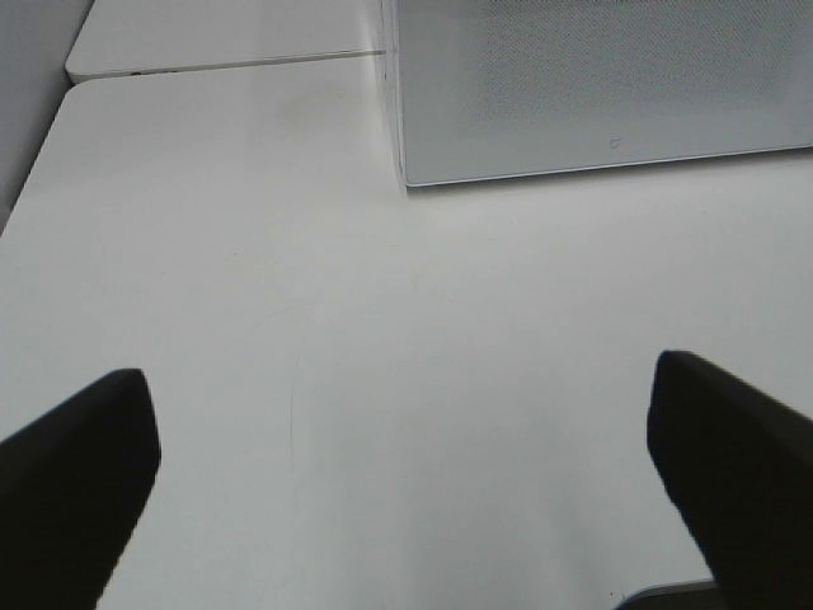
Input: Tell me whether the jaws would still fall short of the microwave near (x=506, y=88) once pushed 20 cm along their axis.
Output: Yes
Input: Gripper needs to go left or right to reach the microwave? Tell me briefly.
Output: Right, I think.
